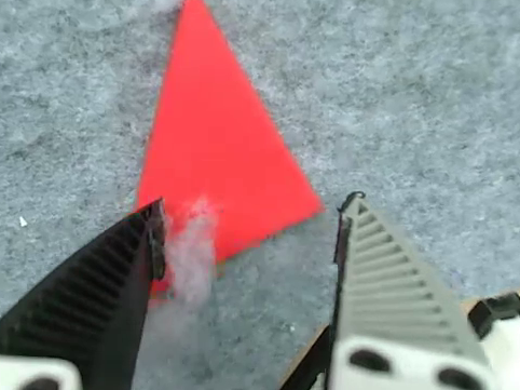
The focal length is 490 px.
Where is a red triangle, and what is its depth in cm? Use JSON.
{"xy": [218, 149], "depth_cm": 12.5}
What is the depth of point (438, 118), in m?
0.129
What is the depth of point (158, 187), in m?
0.129
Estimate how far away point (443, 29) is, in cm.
11.7
